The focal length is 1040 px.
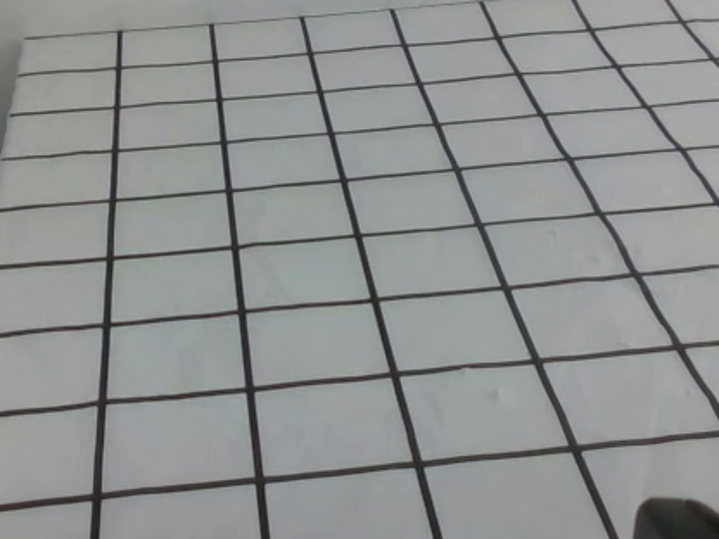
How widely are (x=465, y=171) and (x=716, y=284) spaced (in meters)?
0.122

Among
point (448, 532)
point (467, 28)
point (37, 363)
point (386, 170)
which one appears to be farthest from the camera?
point (467, 28)

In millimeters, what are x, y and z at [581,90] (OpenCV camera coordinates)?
(112, -90, 542)

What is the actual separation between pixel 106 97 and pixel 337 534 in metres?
0.308

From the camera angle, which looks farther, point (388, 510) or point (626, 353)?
point (626, 353)

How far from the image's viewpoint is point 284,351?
38.0 cm

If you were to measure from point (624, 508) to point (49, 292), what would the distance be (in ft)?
0.752

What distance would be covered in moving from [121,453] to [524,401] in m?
0.137

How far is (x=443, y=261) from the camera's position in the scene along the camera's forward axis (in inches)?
16.71

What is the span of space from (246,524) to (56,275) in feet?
0.504

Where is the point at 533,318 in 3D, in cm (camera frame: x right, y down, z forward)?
(6.5, 1.9, 39.6)

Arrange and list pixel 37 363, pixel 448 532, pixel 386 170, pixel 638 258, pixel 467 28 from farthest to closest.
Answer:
pixel 467 28, pixel 386 170, pixel 638 258, pixel 37 363, pixel 448 532

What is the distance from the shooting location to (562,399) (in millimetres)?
361

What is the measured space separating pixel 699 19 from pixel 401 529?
0.405 m

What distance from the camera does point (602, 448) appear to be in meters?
0.344

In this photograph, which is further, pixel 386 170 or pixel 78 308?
pixel 386 170

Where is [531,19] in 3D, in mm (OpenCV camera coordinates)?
(97, -142, 609)

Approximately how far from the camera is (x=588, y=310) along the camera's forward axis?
0.400m

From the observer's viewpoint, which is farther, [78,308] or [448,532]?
[78,308]

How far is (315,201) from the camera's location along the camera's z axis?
1.506ft

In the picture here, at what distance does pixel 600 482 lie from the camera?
33.1cm

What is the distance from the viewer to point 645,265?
0.422m

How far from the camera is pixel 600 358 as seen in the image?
1.242 ft
